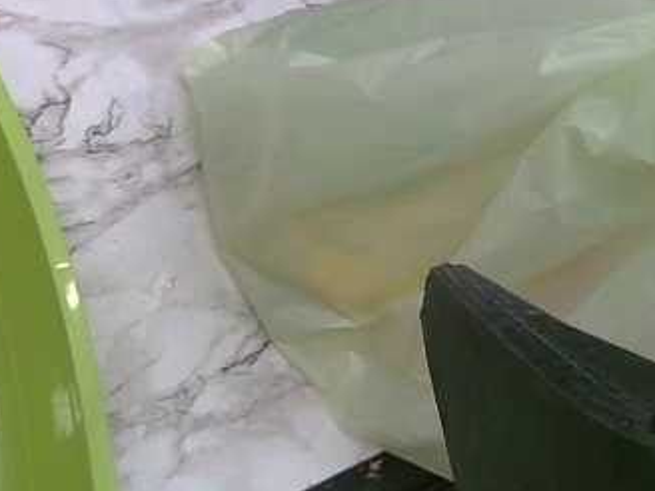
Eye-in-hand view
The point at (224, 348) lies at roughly 387 millimetres from the camera.
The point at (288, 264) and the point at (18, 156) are 138 millimetres apart.
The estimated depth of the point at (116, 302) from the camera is 368 millimetres.
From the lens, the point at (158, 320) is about 375 millimetres away.
